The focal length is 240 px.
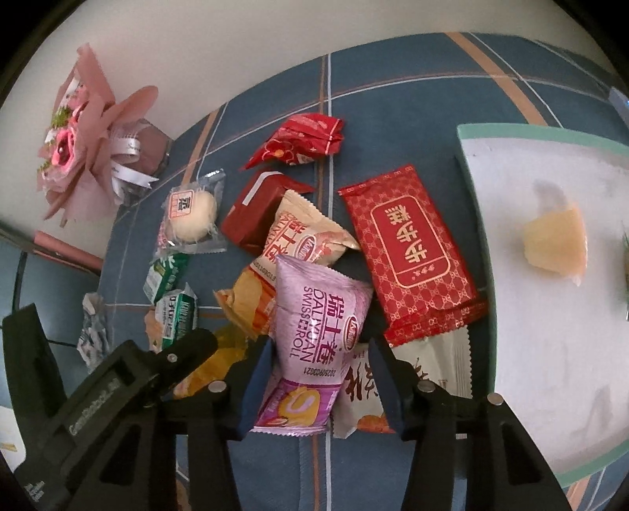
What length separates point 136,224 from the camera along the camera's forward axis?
0.352 meters

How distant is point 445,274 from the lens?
0.113 meters

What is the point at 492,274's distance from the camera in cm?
9.1

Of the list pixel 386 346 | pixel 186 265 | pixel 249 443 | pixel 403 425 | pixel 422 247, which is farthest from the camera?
pixel 186 265

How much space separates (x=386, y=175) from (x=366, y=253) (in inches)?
2.58

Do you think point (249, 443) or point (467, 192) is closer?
point (467, 192)

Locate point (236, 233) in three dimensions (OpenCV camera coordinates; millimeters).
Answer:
(-63, -33, 175)

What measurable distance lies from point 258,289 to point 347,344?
5.9cm

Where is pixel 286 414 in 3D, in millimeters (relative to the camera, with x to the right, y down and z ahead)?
(-15, 65, 100)

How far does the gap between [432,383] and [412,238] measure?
8.0 cm

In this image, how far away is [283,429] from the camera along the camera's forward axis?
0.105 m

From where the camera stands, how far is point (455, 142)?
140mm

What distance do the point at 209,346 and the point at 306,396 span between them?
57 mm

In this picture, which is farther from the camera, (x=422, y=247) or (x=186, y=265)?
(x=186, y=265)

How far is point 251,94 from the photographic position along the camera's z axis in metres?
0.294

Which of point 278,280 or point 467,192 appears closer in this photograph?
point 278,280

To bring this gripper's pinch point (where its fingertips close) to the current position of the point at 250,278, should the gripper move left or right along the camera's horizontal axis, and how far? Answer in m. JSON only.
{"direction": "left", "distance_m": 0.042}

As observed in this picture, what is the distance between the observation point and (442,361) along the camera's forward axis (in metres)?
0.105

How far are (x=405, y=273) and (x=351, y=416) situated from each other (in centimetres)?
8.1

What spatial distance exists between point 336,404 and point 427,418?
0.070 meters

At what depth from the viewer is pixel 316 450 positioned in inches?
5.10

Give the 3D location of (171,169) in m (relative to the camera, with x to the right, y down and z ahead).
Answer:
(-0.260, -0.190, 0.338)

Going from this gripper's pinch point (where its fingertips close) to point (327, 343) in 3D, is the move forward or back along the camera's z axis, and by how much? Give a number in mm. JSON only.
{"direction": "back", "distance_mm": 26}

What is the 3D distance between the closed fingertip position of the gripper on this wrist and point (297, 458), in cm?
9.0

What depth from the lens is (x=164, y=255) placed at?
0.669ft

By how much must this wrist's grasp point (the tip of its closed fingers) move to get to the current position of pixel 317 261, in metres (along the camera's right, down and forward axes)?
(-0.002, -0.044, 0.001)

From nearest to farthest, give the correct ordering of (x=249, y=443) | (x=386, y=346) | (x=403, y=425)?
(x=403, y=425)
(x=386, y=346)
(x=249, y=443)
